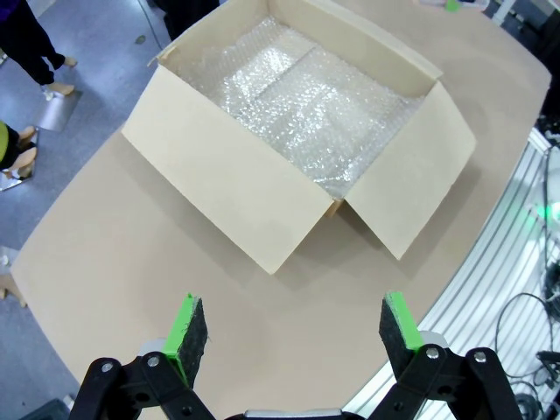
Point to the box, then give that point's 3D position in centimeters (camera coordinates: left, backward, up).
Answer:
[297,105], at (-3.0, -50.5, 18.2)

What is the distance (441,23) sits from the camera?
0.565 m

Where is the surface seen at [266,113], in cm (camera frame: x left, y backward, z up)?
(2.2, -50.3, 16.7)

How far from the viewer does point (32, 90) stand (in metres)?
1.785

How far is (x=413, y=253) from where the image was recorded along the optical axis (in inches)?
17.83

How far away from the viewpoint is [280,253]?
15.45 inches

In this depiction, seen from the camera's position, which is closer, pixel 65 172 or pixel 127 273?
pixel 127 273

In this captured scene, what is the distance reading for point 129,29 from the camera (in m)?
1.849

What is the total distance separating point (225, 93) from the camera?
517mm

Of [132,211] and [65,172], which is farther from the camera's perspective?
[65,172]

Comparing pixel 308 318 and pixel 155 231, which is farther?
pixel 155 231

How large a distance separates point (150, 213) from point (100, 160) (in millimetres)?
155

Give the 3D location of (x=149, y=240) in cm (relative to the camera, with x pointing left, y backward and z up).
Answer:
(20.6, -47.1, -4.0)

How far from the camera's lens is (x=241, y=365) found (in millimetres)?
423

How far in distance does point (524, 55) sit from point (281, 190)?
73.6 centimetres

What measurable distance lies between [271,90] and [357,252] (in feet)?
0.992

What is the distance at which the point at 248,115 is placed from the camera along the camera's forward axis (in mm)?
503

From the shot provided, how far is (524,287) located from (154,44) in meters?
2.262
